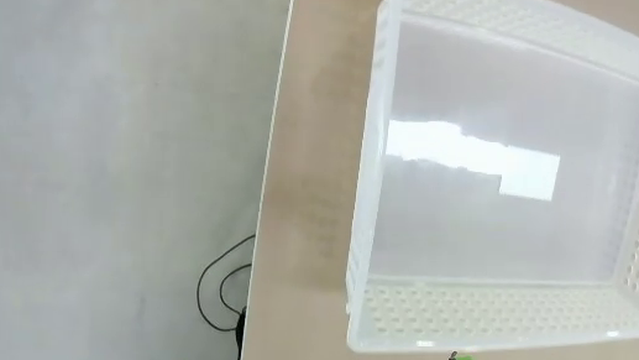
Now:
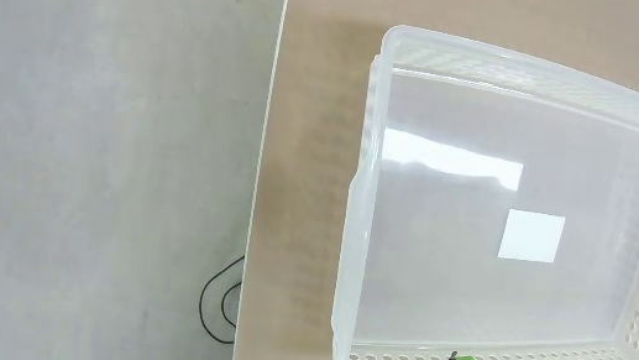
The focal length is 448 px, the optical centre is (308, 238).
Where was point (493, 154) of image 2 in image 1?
[491, 95]
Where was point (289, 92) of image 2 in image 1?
[305, 35]
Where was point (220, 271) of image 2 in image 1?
[218, 257]
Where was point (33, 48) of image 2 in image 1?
[32, 41]
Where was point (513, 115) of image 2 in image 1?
[507, 60]
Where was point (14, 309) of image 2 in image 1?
[11, 303]
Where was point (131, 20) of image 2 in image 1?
[129, 12]
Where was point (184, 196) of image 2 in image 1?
[182, 184]
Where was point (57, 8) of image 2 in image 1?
[55, 1]
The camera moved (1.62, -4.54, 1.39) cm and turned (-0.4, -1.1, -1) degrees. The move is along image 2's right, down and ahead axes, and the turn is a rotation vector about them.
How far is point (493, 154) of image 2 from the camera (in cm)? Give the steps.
Match in image 1: (491, 95)
Lens distortion: too large to triangulate
Estimated depth: about 26.9 cm
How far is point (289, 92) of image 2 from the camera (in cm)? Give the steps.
Match in image 1: (305, 35)
Lens distortion: too large to triangulate
Estimated depth: about 25.0 cm
